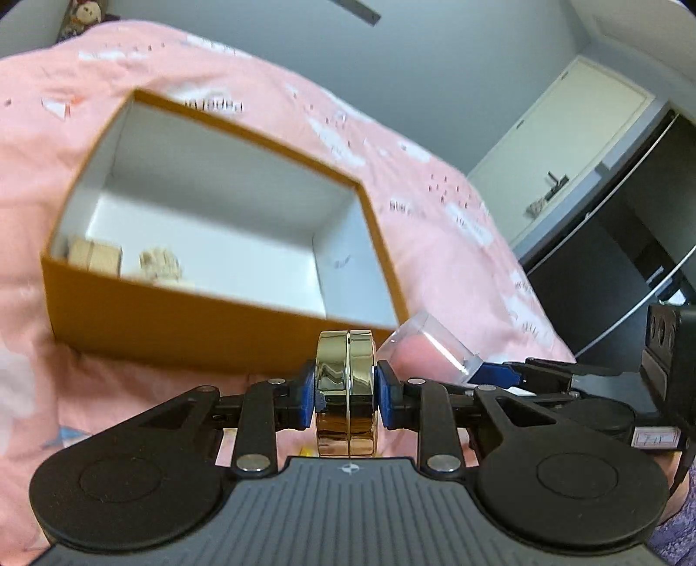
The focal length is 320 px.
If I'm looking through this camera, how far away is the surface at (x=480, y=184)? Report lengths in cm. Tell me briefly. The surface at (x=480, y=184) appears at a camera distance of 242.8cm.
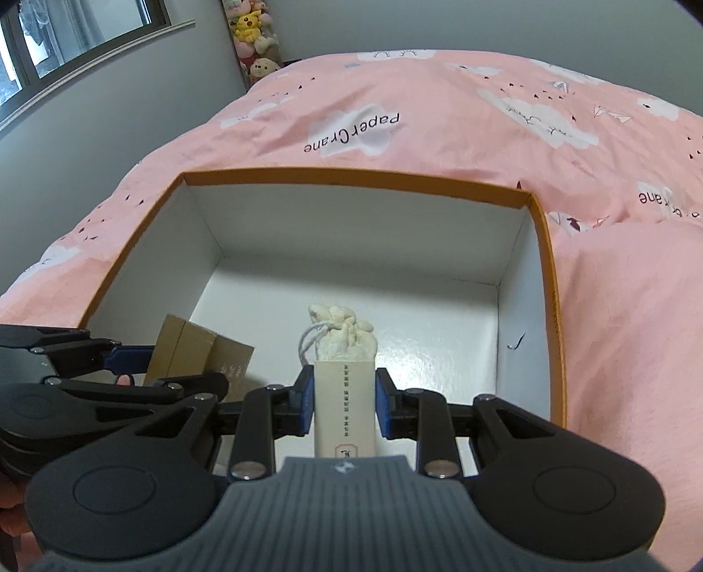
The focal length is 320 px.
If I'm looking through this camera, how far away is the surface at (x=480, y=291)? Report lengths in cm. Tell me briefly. The surface at (x=480, y=291) appears at a camera distance of 28.2cm.
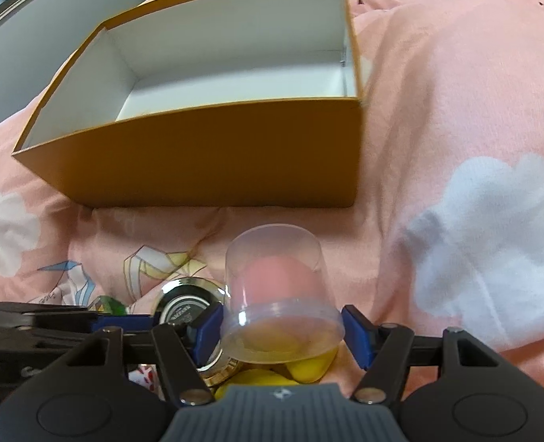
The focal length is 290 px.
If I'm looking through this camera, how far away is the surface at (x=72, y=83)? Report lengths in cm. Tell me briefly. The surface at (x=72, y=83) appears at a camera distance of 25.5cm.
